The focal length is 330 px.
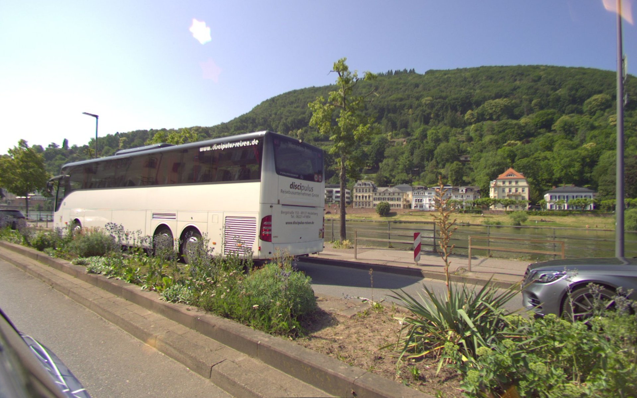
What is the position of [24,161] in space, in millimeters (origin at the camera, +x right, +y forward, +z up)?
(-28360, 32481, 3517)

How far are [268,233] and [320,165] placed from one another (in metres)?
2.99

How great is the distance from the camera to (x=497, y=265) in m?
9.77

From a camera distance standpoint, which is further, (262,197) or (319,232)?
(319,232)

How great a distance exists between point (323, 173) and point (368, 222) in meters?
5.20

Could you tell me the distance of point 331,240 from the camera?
9400mm

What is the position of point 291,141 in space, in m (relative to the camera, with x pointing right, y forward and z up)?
(-0.53, 7.93, 1.32)

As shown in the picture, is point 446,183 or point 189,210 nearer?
point 446,183

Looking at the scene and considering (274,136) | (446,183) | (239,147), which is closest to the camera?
(446,183)

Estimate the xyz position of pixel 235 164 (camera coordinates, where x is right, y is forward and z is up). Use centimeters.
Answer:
(-254, 1073, 106)

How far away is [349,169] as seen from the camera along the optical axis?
1331 centimetres

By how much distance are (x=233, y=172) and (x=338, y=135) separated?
507 centimetres

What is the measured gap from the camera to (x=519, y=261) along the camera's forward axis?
10472 millimetres

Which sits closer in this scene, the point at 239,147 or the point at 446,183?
the point at 446,183

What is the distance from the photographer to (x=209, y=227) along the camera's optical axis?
840cm

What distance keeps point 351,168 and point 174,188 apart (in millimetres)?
6796

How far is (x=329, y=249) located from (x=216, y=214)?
3130 millimetres

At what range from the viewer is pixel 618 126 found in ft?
22.8

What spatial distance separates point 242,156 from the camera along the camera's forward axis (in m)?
10.6

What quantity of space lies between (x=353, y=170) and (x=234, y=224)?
21.4ft

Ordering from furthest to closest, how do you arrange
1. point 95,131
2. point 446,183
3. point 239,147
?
point 95,131 > point 239,147 > point 446,183

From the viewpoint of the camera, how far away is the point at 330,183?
922 centimetres

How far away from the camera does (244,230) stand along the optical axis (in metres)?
7.71
